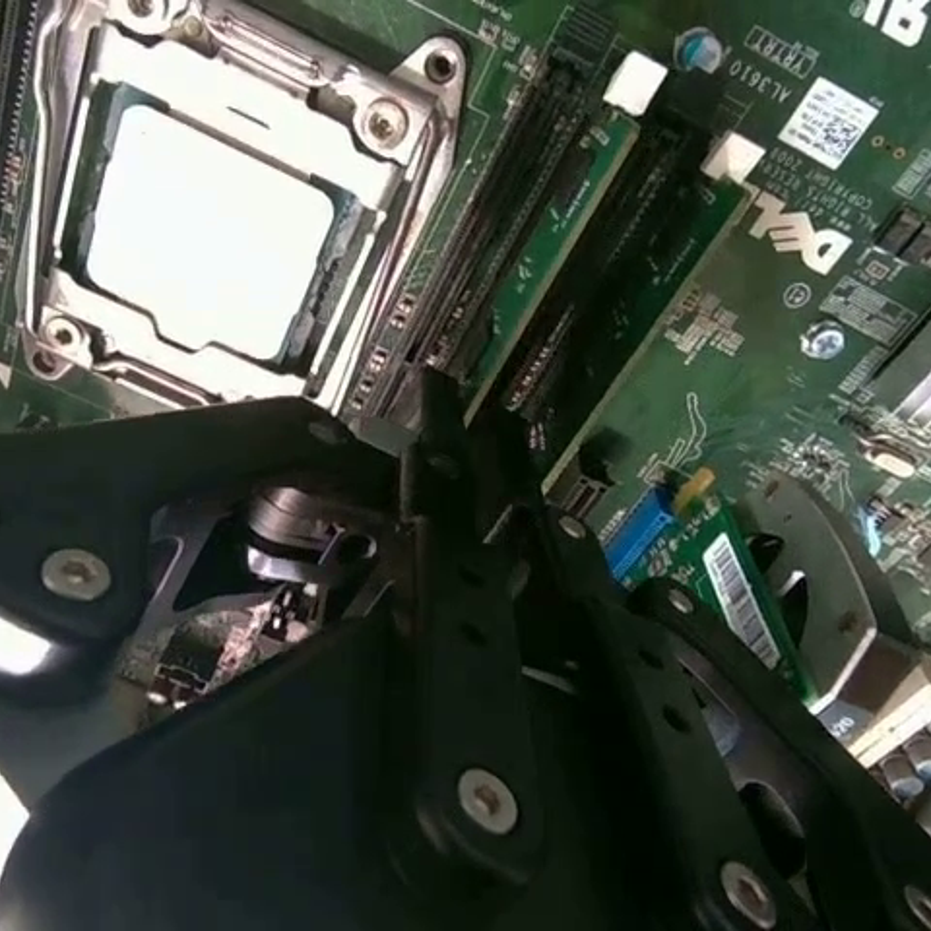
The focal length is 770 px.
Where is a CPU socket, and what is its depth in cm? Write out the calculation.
Location: (237, 189)
Edges: (38, 180), (422, 234)
Size in the image = √((422 − 38)² + (234 − 180)²) = 388 px
True size ≈ 7.8 cm
Depth = focal length × true size / size in the image = 770 × 7.8 / 388 = 15.5 cm
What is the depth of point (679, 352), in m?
0.162
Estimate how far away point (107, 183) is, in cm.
14.9
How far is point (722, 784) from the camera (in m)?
0.078
